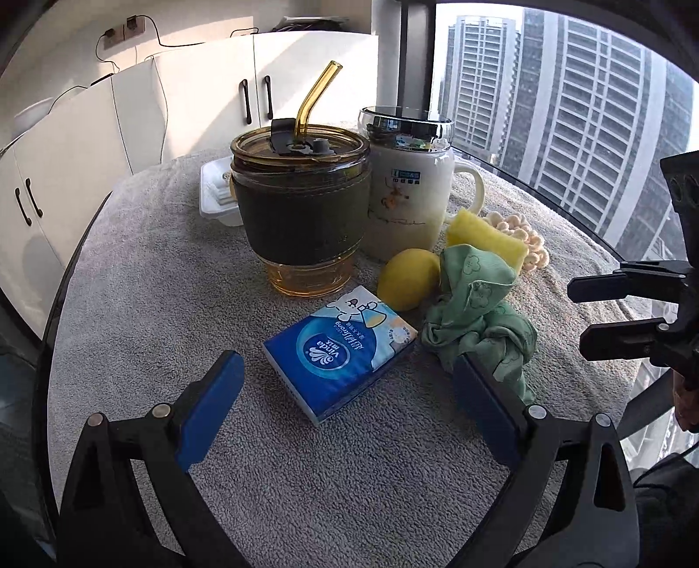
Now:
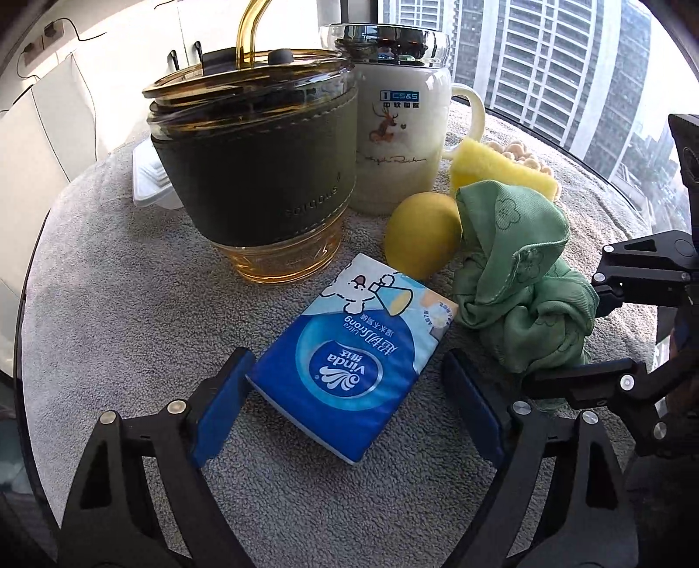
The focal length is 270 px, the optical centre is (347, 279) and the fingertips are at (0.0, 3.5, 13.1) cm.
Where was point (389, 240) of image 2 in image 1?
[382, 280]
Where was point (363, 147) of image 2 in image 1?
[376, 209]
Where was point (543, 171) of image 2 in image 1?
[531, 240]
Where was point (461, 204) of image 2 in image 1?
[442, 259]
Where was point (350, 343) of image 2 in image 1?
[334, 337]
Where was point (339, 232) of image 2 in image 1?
[350, 269]
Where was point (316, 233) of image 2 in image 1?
[330, 264]
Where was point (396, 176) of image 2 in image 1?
[400, 234]
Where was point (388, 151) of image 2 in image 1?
[394, 214]
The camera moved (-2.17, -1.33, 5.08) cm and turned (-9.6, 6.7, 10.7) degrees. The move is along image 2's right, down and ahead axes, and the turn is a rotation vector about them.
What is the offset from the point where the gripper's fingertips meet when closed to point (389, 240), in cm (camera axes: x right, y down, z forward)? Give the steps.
Match in image 1: (382, 280)
Lens distortion: small
Without the rotation = (382, 280) rotated by (9.6, -6.7, -10.7) degrees = (346, 231)
Parallax in x = 346 - 389 = -43 px
Pixels from centre = 346 - 347 = -1 px
Depth = (focal length · move right - pixels from centre · move ahead) / parallax = (270 · (-2.17) - (-1) · 5.08) / (-43) = (-585.9 - (-5.08)) / (-43) = -580.82 / (-43) = 13.5 cm
Right of the camera = (x - centre x) · depth / focal length = (389 - 347) · 13.5 / 270 = 2.1 cm
Down from the camera = (y - centre y) · depth / focal length = (240 - 279) · 13.5 / 270 = -1.9 cm
From the fingertips = (right, down, depth) - fingertips = (2.1, -1.9, 13.5) - (0.0, 3.5, 13.1) = (2.1, -5.4, 0.4) cm
Between the fingers? no
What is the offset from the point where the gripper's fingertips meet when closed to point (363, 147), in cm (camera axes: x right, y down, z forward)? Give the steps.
Match in image 1: (376, 209)
Lens distortion: small
Without the rotation = (376, 209) rotated by (9.6, -6.7, -10.7) degrees = (327, 157)
Parallax in x = 327 - 363 = -36 px
Pixels from centre = 327 - 347 = -20 px
Depth = (focal length · move right - pixels from centre · move ahead) / parallax = (270 · (-2.17) - (-20) · 5.08) / (-36) = (-585.9 - (-101.6)) / (-36) = -484.3 / (-36) = 13.5 cm
Right of the camera ≈ 0.9 cm
Down from the camera ≈ -7.3 cm
From the fingertips = (right, down, depth) - fingertips = (0.9, -7.3, 13.5) - (0.0, 3.5, 13.1) = (0.9, -10.8, 0.4) cm
Between the fingers? no
